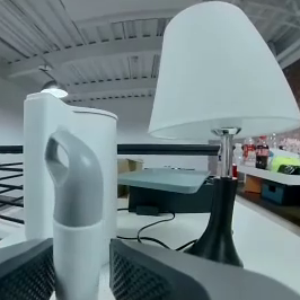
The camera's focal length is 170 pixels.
Along the camera's optical axis, how much farther is point 18,106 than point 131,0?

1.42 meters

How far back from point 44,50 is point 81,98 along the optical axis?

2.28 meters

Tell me which of point 142,189 and point 181,19 is more distant from the lens.

point 142,189

How far away from the viewer does point 120,105 sit?

5.25 meters

